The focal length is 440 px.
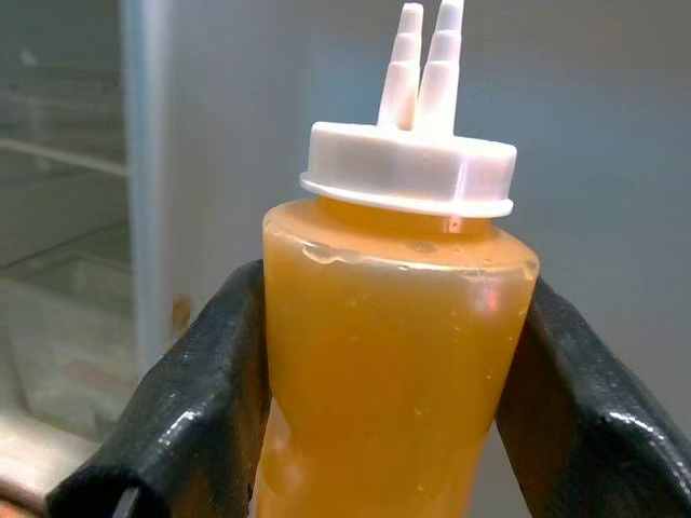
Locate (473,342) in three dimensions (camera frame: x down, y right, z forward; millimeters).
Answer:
(13, 19, 64)

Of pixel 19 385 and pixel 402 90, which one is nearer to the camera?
pixel 402 90

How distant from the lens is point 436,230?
0.065m

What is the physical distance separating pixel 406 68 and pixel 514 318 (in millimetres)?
43

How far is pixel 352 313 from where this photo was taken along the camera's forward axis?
62 millimetres

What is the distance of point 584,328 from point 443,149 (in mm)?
36

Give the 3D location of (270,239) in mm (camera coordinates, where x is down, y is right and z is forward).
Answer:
(-3, -12, 70)

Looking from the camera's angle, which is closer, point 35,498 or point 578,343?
point 578,343

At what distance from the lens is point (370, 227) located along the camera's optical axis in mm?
66

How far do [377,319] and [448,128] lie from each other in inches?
1.28

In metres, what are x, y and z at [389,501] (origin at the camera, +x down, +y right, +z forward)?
(0.042, 0.008, 0.074)

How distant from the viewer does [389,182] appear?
0.063m

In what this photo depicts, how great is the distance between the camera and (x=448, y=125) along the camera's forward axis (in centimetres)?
6.8

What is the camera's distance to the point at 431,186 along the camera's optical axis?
6.3 cm

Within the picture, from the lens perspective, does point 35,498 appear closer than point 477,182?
No

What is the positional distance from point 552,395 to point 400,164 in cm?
4.0

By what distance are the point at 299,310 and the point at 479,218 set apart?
0.104 ft

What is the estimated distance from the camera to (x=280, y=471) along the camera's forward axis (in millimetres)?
79

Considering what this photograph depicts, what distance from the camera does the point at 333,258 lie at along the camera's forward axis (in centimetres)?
6.1

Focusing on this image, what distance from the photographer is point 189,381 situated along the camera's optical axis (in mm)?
58
